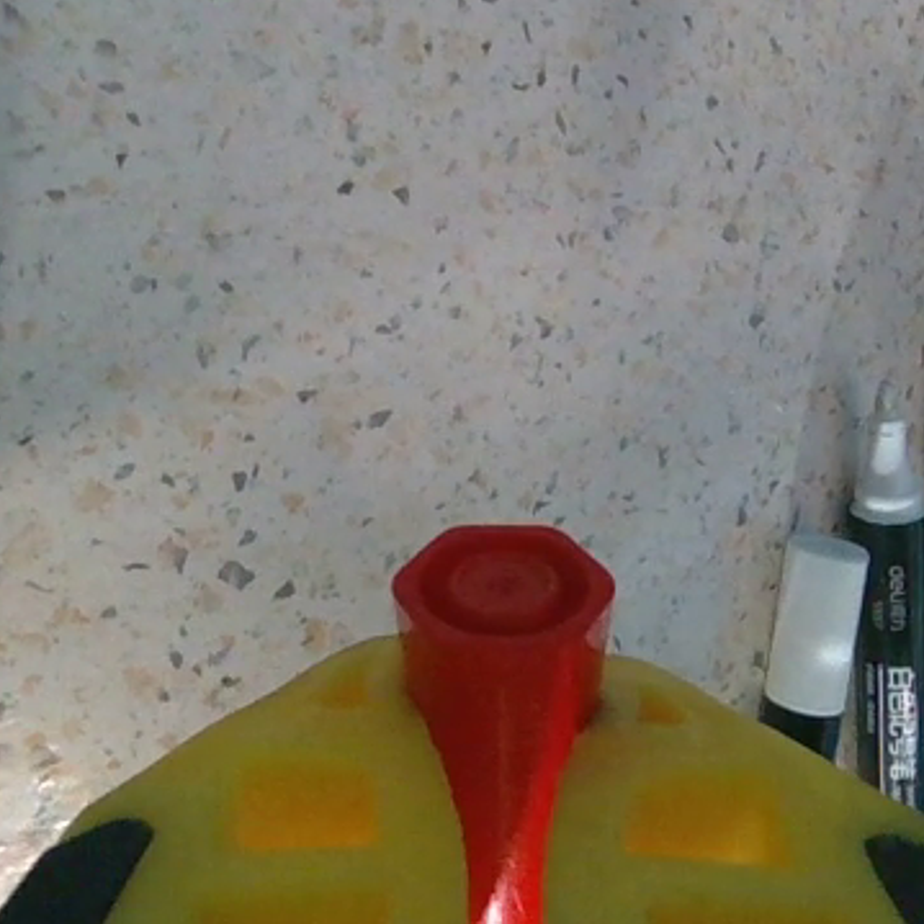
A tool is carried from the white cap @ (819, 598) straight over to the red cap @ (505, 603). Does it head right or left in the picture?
Left
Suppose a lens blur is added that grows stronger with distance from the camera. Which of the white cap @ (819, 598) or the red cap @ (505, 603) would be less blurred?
The red cap
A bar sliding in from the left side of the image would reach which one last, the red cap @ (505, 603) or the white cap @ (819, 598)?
The white cap
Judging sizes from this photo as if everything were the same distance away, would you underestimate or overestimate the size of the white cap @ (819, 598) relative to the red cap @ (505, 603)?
Underestimate
